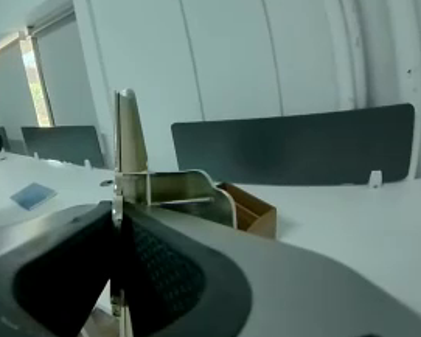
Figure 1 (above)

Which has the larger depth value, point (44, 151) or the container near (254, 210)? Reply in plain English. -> The more distant is point (44, 151).
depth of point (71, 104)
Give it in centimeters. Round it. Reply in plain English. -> The camera is 133 cm from point (71, 104).
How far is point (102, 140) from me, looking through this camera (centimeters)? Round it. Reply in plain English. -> 115 cm or so.
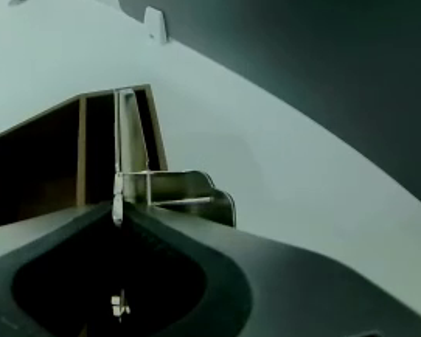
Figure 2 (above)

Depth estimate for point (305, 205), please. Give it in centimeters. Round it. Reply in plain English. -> About 28 cm.
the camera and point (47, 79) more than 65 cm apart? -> No
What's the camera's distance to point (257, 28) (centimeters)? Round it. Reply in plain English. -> Point (257, 28) sits about 25 cm away.
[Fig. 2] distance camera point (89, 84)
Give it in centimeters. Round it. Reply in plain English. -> 29 cm.
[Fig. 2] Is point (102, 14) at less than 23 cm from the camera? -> No
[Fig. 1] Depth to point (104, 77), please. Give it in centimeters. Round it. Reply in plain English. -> About 98 cm from the camera.
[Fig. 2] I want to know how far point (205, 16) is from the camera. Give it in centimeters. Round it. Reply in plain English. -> It's about 27 cm away.
